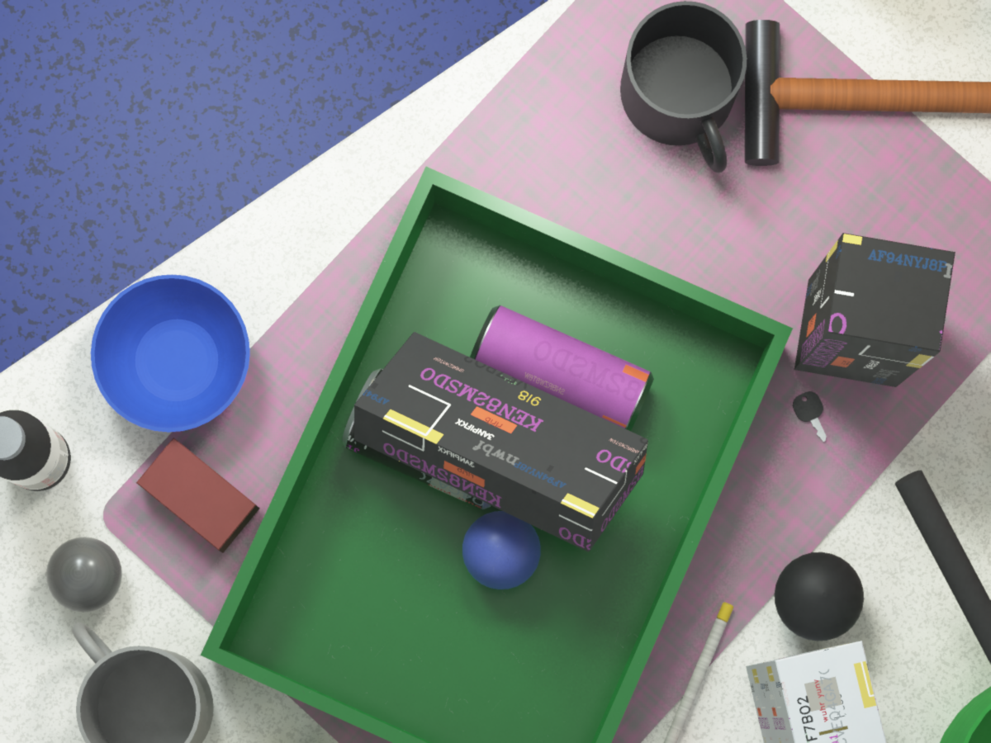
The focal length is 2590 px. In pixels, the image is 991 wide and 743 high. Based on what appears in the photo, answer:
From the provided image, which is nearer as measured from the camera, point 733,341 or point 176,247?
point 733,341

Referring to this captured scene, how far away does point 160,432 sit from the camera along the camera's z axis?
6.541ft

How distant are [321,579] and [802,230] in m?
0.459

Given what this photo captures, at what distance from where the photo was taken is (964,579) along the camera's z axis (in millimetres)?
1850

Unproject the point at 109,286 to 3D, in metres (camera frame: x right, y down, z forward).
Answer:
(-0.410, -0.090, 2.752)

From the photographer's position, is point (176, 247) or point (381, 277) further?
point (176, 247)

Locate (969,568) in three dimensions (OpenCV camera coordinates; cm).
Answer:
(33.9, 14.1, 185.3)

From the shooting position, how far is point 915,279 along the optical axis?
5.932 feet

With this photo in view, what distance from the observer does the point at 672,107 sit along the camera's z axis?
2022mm

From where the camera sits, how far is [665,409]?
1.992 meters

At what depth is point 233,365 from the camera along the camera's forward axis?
1981 mm

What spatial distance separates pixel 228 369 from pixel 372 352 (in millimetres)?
111

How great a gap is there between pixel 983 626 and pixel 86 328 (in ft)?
2.349

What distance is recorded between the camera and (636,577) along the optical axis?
77.76 inches

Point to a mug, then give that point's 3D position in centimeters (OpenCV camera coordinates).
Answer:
(140,695), at (-26.9, 24.6, 196.3)

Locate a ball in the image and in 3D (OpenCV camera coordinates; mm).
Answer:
[818,596], at (238, 166, 1910)

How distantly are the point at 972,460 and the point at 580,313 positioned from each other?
322 millimetres

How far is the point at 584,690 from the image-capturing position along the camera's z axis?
1964mm
